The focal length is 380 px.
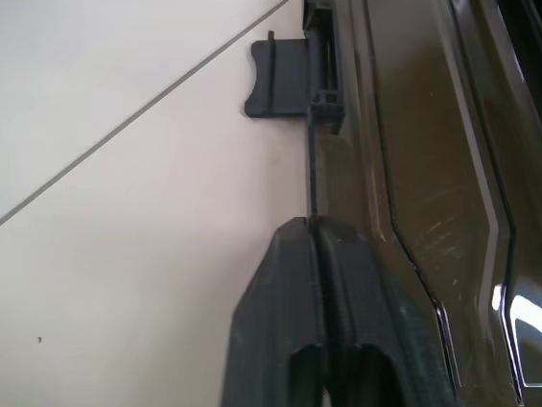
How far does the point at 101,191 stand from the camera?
109 millimetres

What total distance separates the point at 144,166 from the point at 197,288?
0.041 meters

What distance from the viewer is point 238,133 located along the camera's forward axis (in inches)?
4.63

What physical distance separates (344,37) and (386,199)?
62mm

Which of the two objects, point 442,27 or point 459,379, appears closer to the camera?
point 459,379

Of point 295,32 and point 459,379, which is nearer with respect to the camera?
point 459,379

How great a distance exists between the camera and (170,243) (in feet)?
0.334

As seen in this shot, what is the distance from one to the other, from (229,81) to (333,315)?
0.091m

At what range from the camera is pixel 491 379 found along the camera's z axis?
8.2 centimetres

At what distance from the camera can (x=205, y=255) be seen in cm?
10.0

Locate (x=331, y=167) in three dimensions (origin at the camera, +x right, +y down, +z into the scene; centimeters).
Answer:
(1.8, -1.1, 11.2)

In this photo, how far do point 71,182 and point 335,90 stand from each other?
8.3 cm

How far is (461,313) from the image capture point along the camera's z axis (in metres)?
0.088

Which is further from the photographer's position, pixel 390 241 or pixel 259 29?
pixel 259 29

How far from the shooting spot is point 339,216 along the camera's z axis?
0.339 feet

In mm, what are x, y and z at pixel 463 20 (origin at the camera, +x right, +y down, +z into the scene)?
(67, -64, 130)

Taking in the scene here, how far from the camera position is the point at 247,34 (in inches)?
5.25
